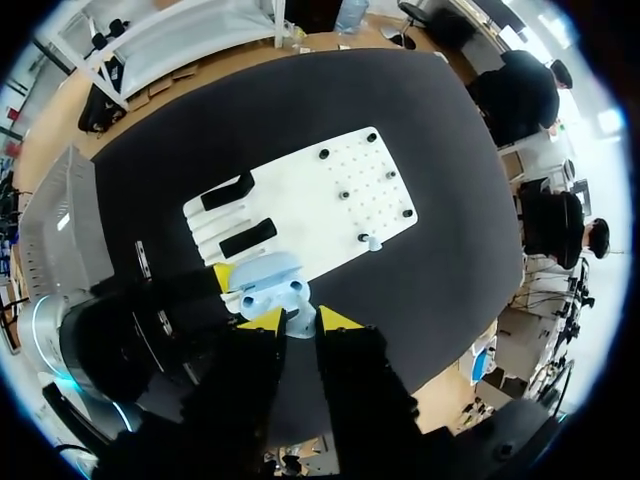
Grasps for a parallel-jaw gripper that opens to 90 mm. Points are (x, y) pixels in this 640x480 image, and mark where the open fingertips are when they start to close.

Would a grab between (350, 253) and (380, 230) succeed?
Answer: Yes

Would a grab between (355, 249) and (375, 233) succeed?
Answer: Yes

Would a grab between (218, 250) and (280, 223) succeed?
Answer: Yes

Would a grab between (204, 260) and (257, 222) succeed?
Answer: No

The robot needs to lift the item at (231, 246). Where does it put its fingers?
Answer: [[241, 222], [256, 254]]

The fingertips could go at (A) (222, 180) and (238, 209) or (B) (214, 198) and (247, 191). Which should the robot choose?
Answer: A

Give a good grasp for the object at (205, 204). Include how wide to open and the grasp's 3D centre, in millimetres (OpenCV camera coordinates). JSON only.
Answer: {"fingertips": [[224, 179], [237, 210]], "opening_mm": 43, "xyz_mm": [-94, -47, 244]}

